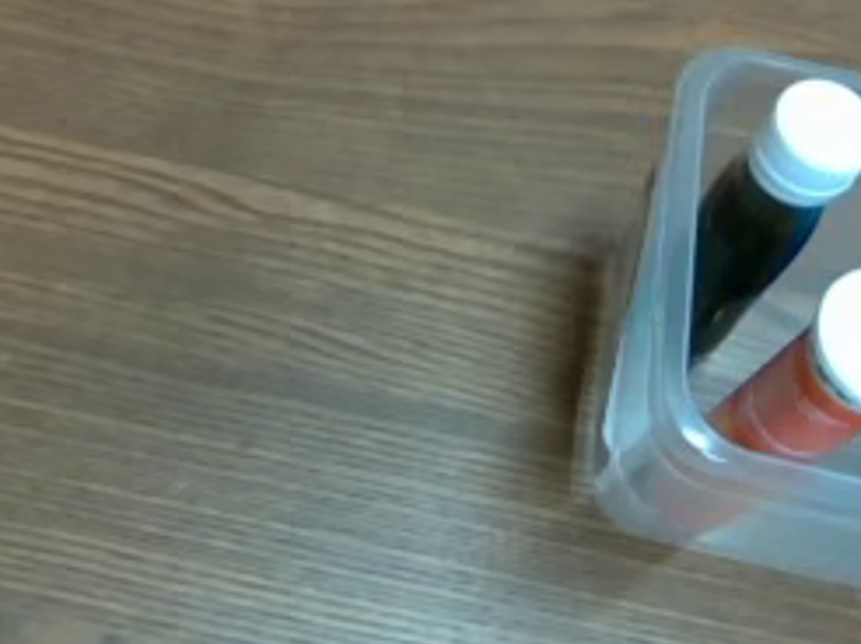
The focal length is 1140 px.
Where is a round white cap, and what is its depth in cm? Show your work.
Pixel: (817, 138)
Edges: (785, 198), (848, 88)
Span in pixels = √((848 - 785)² + (198 - 88)²) = 127 px
Physical span ≈ 3.5 cm
Depth = focal length × physical span / span in pixels = 1140 × 3.5 / 127 = 31.4 cm
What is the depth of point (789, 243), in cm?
32.8
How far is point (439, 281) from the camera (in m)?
0.398
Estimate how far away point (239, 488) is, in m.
0.356
